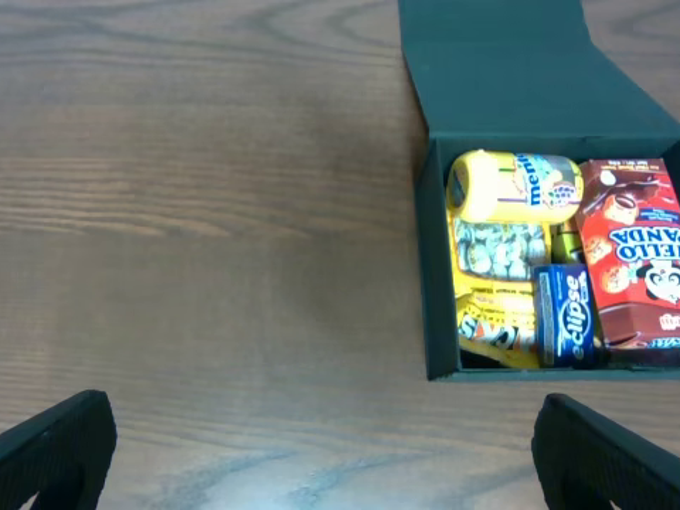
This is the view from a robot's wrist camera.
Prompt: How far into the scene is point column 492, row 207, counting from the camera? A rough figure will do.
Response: 35 cm

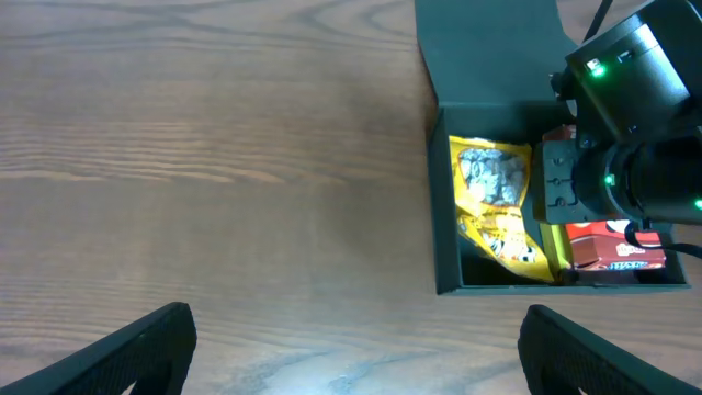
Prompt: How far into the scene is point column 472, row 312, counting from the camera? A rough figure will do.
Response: 37 cm

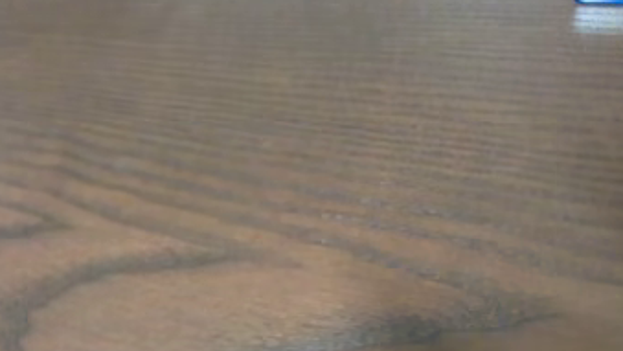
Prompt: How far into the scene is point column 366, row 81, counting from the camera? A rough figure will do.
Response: 25 cm

